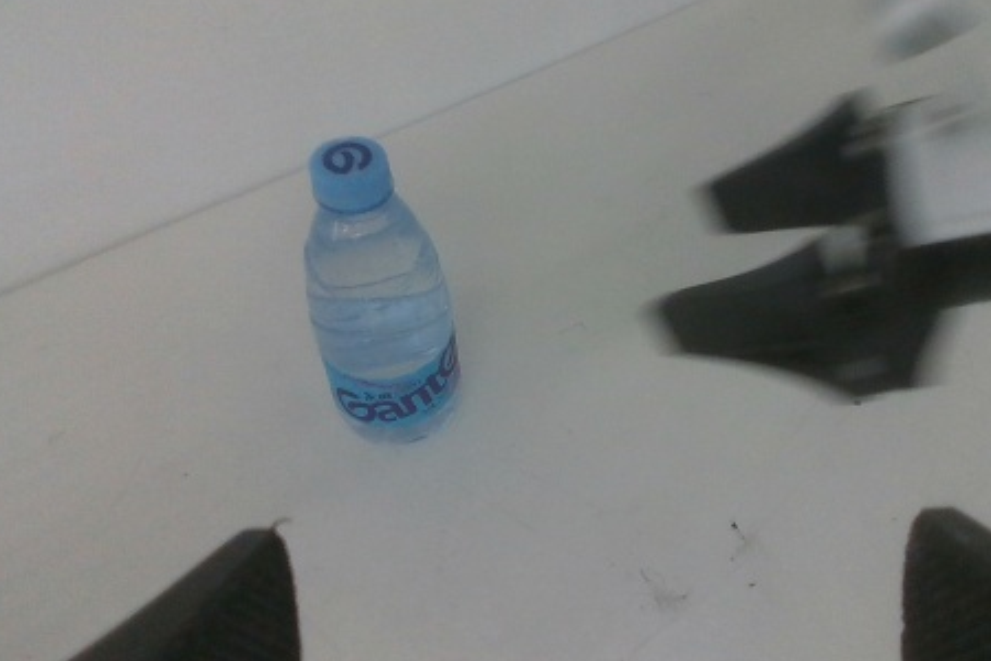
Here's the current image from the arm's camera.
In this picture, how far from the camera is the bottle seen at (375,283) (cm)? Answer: 42.7
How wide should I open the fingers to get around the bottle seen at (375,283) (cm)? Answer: 6.0
